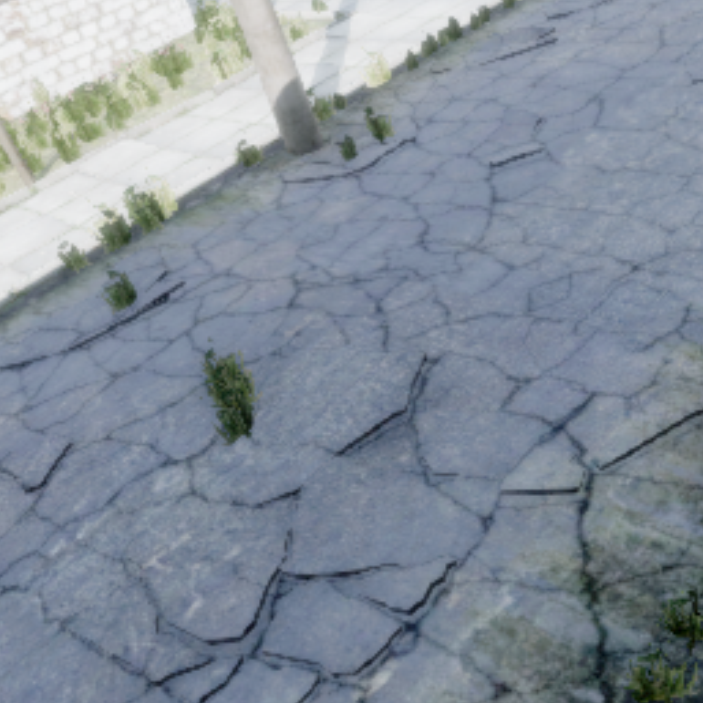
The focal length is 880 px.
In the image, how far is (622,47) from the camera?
36.6 ft

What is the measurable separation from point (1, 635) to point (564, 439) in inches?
155

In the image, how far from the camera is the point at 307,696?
472 centimetres

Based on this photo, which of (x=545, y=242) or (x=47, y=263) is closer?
(x=545, y=242)

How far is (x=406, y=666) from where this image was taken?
4667mm

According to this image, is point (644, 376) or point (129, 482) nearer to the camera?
point (644, 376)

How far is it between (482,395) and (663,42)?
271 inches

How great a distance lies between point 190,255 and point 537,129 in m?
4.15

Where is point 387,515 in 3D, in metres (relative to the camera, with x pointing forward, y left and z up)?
(5.63, -0.26, -1.08)

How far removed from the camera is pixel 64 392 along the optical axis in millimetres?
8411

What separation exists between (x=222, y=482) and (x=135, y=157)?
8228 millimetres

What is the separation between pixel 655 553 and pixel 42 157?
13040 millimetres

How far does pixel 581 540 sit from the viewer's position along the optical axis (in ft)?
16.2

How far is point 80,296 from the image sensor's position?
10.1m

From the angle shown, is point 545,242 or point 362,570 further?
point 545,242

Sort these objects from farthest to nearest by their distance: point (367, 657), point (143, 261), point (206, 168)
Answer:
1. point (206, 168)
2. point (143, 261)
3. point (367, 657)

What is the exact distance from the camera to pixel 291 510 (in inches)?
237

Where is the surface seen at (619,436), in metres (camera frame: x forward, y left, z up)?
(5.49, -1.76, -0.56)

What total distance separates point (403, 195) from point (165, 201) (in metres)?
3.28

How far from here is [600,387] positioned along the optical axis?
599 centimetres

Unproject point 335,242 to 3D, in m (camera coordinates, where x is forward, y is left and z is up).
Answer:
(9.19, 0.11, 1.10)

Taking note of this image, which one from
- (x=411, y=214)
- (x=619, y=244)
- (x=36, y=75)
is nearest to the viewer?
(x=619, y=244)

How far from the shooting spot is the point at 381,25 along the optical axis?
50.8 feet
